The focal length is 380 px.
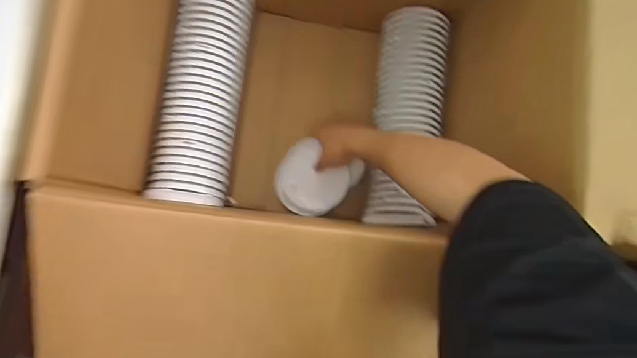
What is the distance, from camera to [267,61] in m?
0.693

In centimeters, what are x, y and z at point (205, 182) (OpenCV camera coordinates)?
(-16.8, 0.5, 56.5)

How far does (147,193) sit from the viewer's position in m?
0.542

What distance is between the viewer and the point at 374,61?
2.165 feet

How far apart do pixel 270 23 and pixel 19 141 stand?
0.494 m

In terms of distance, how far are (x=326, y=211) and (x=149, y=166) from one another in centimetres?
28.3

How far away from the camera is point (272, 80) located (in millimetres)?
690

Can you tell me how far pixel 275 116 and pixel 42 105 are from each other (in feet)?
1.360

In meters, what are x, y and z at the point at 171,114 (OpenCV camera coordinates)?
(-0.213, -0.094, 0.553)

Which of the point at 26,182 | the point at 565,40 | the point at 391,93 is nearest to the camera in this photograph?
the point at 26,182

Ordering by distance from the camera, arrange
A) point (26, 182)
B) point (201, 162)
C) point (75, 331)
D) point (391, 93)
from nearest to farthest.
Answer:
point (26, 182) < point (75, 331) < point (201, 162) < point (391, 93)

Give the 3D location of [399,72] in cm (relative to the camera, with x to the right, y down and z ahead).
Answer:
(13.2, -17.2, 62.0)

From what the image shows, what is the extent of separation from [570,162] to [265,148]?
1.496 feet

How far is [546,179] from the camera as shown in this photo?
40.8cm

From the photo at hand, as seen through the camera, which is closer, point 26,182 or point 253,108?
point 26,182

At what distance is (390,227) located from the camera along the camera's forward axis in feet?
1.905

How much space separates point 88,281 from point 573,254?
36.3 centimetres

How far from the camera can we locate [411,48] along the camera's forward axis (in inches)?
24.04

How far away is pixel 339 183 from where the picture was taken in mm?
629

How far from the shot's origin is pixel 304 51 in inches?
27.13

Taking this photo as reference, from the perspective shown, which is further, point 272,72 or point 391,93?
point 272,72

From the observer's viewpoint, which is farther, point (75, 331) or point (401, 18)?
point (401, 18)

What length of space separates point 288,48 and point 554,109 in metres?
0.447
